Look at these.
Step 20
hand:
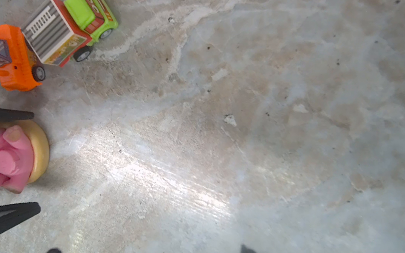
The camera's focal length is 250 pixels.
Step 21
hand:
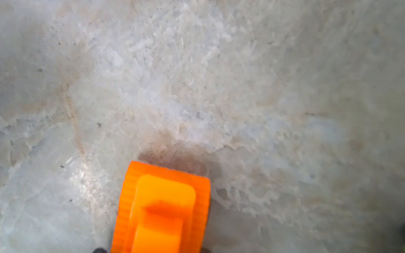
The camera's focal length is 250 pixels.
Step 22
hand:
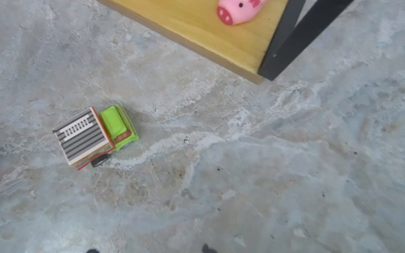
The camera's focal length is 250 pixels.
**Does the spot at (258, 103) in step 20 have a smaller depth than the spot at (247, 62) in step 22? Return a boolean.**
True

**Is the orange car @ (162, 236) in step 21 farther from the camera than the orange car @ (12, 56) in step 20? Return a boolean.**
False

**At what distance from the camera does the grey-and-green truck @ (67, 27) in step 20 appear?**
Approximately 13.5 centimetres.

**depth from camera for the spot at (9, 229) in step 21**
Approximately 9.3 centimetres.

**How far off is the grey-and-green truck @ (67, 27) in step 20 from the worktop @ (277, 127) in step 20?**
Approximately 14.5 centimetres.

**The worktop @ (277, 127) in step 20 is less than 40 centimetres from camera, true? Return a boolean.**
True

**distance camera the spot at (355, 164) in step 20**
Approximately 18.2 centimetres.

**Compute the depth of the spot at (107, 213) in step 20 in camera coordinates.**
Approximately 19.6 centimetres.

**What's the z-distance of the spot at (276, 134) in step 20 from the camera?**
Approximately 18.0 centimetres.

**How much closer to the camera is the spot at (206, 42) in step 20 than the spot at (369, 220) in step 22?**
3.9 centimetres.

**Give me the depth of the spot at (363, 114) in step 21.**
Approximately 10.3 centimetres.

